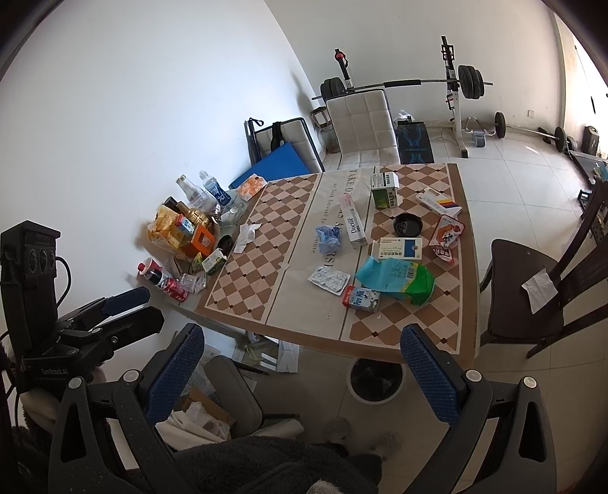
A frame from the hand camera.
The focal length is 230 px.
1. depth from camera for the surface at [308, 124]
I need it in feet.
The surface at [308, 124] sits about 7.0 feet away.
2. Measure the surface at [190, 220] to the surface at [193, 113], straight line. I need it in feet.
~2.1 feet
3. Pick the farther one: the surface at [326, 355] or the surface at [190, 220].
I'd go with the surface at [326, 355].
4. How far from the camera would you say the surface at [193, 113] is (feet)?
It's roughly 3.3 feet from the lens.
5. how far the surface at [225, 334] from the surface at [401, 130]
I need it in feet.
They're about 7.4 feet apart.
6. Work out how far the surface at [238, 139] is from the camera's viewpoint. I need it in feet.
Approximately 4.4 feet.
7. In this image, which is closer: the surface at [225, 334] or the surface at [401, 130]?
The closer one is the surface at [225, 334].
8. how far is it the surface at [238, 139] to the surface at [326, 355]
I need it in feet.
approx 4.7 feet
